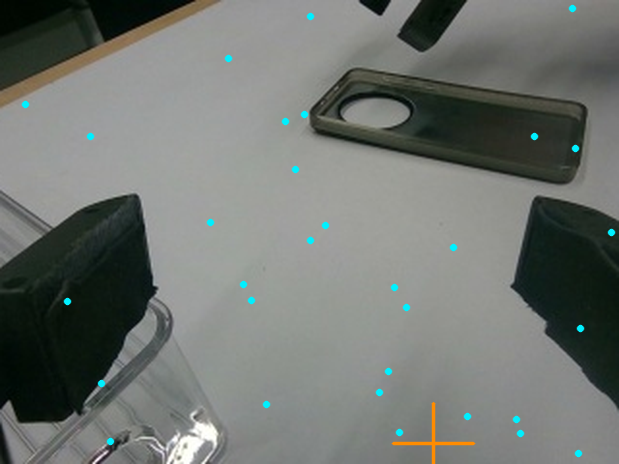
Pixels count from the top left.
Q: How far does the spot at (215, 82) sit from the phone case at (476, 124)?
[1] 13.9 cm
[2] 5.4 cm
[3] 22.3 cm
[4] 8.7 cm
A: 3
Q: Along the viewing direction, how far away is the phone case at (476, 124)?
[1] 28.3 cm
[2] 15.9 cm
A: 1
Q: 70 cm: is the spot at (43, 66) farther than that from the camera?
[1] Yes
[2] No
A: 1
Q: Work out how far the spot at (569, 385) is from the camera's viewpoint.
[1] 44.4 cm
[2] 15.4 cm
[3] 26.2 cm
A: 2
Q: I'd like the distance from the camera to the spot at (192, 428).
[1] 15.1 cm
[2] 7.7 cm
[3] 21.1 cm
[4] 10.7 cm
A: 1
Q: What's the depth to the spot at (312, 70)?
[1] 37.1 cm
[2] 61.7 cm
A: 1
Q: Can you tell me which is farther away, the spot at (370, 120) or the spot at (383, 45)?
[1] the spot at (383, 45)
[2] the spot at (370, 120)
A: 1
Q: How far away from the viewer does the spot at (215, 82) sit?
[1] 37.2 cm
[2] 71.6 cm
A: 1
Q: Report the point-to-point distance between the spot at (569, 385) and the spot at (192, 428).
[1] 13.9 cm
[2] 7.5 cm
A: 1
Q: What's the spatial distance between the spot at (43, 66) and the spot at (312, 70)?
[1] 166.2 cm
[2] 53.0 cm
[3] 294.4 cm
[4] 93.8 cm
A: 1
